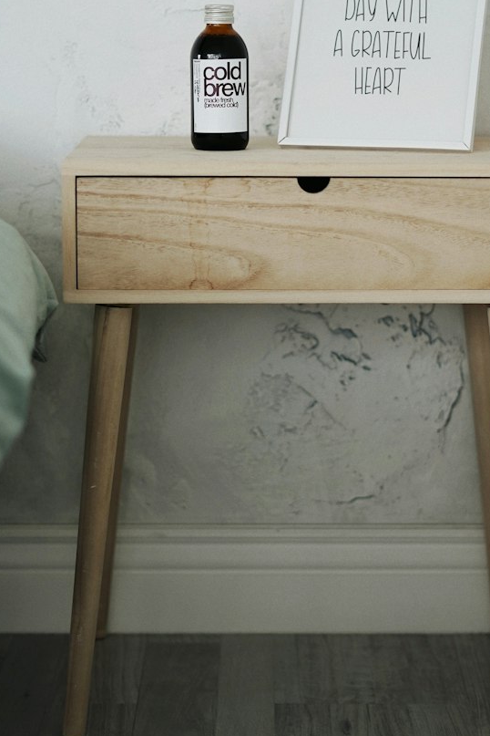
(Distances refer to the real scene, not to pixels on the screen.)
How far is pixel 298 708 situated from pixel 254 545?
0.27 meters

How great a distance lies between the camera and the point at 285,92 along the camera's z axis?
4.52ft

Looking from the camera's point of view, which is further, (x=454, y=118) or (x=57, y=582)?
(x=57, y=582)

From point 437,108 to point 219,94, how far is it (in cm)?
27

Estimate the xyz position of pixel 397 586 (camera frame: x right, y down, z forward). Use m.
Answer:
(0.22, 0.32, 1.66)

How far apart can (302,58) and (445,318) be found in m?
0.45

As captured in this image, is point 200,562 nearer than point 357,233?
No

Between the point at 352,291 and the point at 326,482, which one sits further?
the point at 326,482

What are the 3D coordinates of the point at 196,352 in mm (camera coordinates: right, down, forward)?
(-69, -23, 1630)

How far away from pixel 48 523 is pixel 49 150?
0.54 metres

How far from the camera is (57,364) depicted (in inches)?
64.5

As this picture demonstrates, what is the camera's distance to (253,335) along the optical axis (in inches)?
63.9

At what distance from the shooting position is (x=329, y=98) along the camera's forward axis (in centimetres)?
137

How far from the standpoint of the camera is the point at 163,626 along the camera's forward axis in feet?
5.52

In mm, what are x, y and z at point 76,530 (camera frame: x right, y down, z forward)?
(-240, 231, 1668)

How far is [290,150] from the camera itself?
134 centimetres

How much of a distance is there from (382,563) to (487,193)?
0.64 metres

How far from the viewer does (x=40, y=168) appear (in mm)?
1568

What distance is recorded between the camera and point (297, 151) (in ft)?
4.36

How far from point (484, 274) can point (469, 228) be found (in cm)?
6

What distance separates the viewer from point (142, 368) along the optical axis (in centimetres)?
164
